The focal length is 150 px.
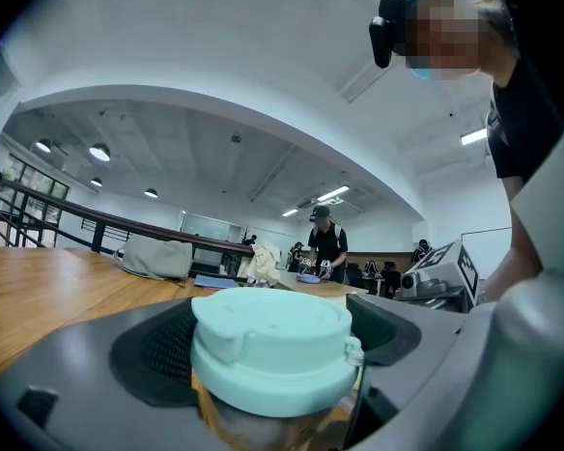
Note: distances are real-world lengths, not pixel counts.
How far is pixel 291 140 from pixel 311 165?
8.332 ft

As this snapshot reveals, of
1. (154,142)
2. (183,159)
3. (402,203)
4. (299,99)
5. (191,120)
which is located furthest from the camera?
(183,159)

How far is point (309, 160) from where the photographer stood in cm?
357.5

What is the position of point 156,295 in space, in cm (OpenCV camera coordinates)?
(-41.9, 23.6, 36.9)

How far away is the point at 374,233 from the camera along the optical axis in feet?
12.99

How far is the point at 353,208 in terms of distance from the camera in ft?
14.74

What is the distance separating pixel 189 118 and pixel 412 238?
19.819 ft

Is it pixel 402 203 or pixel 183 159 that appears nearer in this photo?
pixel 402 203

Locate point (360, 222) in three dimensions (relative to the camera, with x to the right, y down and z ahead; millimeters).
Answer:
(2595, -96, 4499)

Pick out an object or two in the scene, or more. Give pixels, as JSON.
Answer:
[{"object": "lid", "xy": [272, 351]}]

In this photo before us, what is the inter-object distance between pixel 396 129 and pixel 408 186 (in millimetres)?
1101

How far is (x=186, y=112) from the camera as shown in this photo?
2457mm

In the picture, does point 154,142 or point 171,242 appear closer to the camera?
point 171,242

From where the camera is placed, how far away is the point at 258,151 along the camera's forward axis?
143.83 inches

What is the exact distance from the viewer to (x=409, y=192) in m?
2.27

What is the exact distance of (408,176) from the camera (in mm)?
2431

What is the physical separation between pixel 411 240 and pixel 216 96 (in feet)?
14.60

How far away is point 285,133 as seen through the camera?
132.3cm
